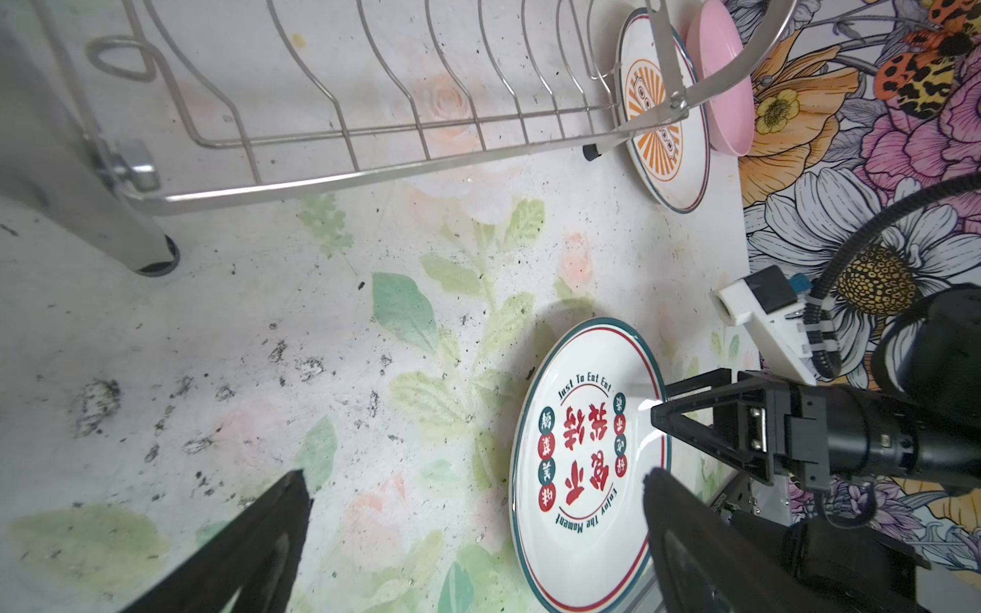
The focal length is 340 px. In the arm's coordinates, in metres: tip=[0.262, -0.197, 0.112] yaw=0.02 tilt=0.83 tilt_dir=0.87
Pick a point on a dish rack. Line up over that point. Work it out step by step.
Dish rack: pixel (90, 182)
Going straight down, the gripper lands at: (357, 424)
Error right in the picture: about -0.080 m
Error up in the picture: about 0.066 m
Picture right, in the arm's axes = (cos(yaw), sin(yaw)) = (cos(0.02), sin(0.02)) = (1.000, 0.020)
Picture up, in the arm's axes = (-sin(yaw), cos(yaw)) = (-0.020, 1.000)
Move = error right * picture right + error up * picture up = -0.080 * (1.000, 0.020) + 0.066 * (-0.020, 1.000) = (-0.081, 0.064) m
Target = tip + move = (0.262, -0.197) + (-0.081, 0.064) = (0.181, -0.133) m
Length of the move = sqrt((-0.081)^2 + 0.064^2) = 0.103 m
Lined up before moving (within 0.02 m)? 0.103 >= 0.02, so no
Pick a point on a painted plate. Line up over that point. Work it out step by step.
Painted plate: pixel (587, 450)
Going straight down, the gripper lands at: (357, 424)
Error right in the picture: about 0.186 m
Error up in the picture: about -0.044 m
Picture right, in the arm's axes = (cos(yaw), sin(yaw)) = (cos(0.02), sin(0.02)) = (1.000, 0.020)
Picture up, in the arm's axes = (-sin(yaw), cos(yaw)) = (-0.020, 1.000)
Move = error right * picture right + error up * picture up = 0.186 * (1.000, 0.020) + (-0.044) * (-0.020, 1.000) = (0.187, -0.040) m
Target = tip + move = (0.262, -0.197) + (0.187, -0.040) = (0.449, -0.237) m
Length of the move = sqrt(0.187^2 + (-0.040)^2) = 0.191 m
Lined up before moving (within 0.02 m)? 0.191 >= 0.02, so no
